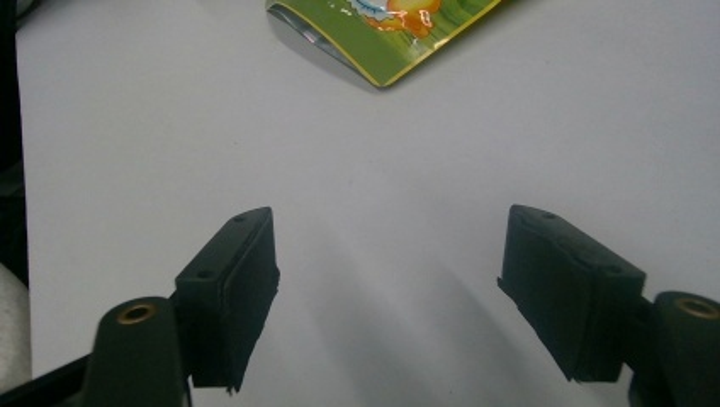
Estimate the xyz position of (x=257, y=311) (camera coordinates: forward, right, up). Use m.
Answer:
(0.081, -0.022, -0.024)

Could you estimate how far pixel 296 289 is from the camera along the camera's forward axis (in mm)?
137

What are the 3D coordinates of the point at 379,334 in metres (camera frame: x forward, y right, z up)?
(0.121, 0.007, -0.043)

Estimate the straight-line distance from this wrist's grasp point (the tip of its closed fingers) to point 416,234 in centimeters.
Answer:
3.0

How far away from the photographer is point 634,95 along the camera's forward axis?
0.157 m

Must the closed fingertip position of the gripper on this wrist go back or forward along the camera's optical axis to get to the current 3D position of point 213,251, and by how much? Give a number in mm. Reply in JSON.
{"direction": "back", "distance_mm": 39}

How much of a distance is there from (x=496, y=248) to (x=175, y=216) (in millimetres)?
138

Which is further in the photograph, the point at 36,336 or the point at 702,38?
the point at 702,38

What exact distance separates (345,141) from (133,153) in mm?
120

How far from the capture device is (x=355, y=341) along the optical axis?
122mm

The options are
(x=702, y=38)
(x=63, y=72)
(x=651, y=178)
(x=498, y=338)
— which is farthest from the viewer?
(x=63, y=72)

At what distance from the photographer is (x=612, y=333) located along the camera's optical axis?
6.7cm

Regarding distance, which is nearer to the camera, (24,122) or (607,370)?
(607,370)

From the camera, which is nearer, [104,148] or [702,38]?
[702,38]

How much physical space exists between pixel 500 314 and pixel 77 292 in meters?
0.169

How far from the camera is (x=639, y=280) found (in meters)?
0.064

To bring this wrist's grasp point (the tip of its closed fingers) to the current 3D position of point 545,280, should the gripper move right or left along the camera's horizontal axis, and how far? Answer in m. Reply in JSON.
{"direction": "right", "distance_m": 0.032}

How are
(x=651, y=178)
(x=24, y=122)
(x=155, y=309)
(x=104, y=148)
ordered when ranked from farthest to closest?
(x=24, y=122) > (x=104, y=148) > (x=651, y=178) > (x=155, y=309)

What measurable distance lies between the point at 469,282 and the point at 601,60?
130mm

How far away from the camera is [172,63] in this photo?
247 millimetres

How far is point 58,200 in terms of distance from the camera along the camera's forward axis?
0.626 feet

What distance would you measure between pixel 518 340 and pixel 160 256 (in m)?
0.142

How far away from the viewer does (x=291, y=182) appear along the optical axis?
167 mm

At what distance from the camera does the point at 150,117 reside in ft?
0.709

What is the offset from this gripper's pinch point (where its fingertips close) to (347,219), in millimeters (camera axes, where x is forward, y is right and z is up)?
(37, -14, 0)

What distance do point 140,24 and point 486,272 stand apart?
32.0 cm

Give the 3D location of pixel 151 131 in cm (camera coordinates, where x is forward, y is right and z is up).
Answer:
(20.8, -11.8, 4.1)
